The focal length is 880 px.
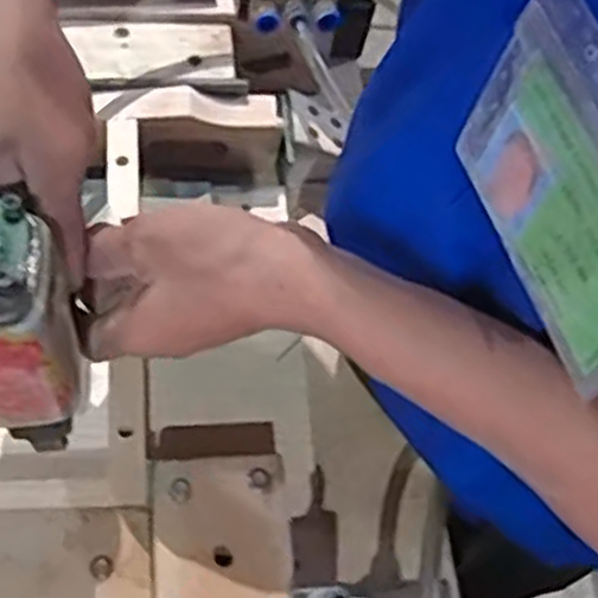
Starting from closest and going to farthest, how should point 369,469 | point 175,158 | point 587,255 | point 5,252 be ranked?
point 587,255 → point 5,252 → point 369,469 → point 175,158

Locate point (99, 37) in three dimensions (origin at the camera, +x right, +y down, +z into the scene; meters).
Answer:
(-0.144, -0.189, 0.618)

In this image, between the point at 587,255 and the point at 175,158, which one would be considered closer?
the point at 587,255

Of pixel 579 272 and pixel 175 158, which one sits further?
pixel 175 158

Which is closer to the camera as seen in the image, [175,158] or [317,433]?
[317,433]

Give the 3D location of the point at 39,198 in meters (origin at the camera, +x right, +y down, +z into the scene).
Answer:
(-0.113, -0.044, 0.372)

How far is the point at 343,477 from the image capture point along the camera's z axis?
563mm

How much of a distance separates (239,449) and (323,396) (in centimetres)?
7.4

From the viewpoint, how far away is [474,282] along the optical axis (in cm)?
39.4

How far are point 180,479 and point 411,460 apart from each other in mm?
176

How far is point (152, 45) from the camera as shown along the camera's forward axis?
2.045ft

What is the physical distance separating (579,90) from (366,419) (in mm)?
360

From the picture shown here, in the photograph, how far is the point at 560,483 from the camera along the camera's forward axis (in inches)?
14.16

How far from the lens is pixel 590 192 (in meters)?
0.252

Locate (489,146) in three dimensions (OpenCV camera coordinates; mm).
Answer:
(62, -51, 297)

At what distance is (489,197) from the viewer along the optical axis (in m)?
0.304

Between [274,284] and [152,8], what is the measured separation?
34.0cm

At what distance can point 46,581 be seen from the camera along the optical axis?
427mm

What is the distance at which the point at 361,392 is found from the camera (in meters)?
0.583

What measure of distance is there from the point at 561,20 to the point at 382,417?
0.362 metres

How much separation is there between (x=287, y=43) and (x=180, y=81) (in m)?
0.102

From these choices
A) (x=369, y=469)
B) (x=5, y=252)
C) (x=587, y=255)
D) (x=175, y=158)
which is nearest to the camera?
(x=587, y=255)

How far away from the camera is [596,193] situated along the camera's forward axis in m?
0.250
